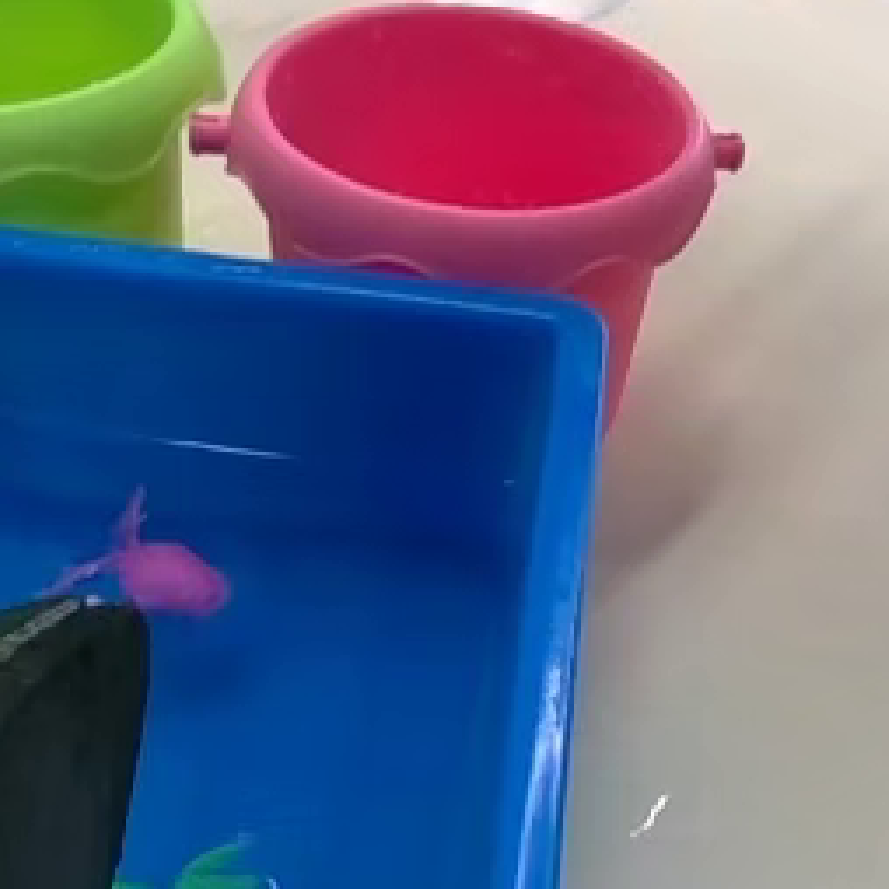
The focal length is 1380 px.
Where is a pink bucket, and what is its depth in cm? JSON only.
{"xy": [460, 145], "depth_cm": 37.8}
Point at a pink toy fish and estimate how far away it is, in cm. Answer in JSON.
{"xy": [166, 582], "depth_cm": 30.0}
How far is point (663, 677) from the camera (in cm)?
32.0
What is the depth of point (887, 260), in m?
0.486
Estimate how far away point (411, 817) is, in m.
0.271
